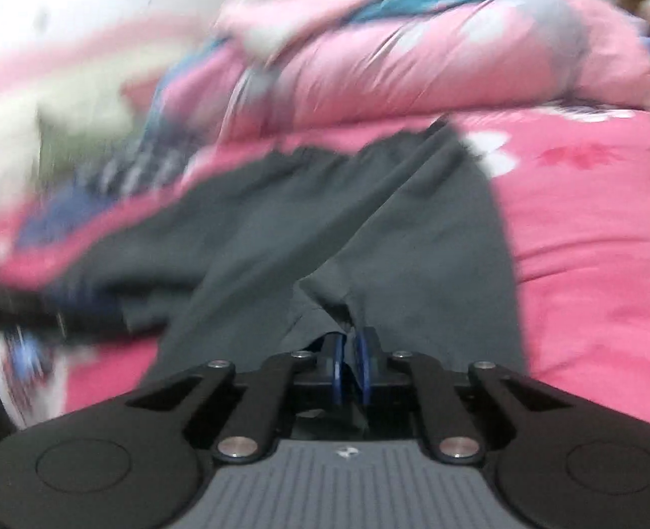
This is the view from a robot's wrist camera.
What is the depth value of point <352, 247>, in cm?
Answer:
I'd estimate 25.8 centimetres.
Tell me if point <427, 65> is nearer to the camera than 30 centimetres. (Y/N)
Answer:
N
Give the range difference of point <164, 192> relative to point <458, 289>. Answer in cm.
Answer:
It's 46.1 centimetres farther away.
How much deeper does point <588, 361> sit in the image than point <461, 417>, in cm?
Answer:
About 10.0 centimetres further away.
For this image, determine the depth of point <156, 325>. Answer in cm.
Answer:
It's roughly 27.2 centimetres from the lens.
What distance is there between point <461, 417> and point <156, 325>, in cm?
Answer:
Just about 26.1 centimetres.
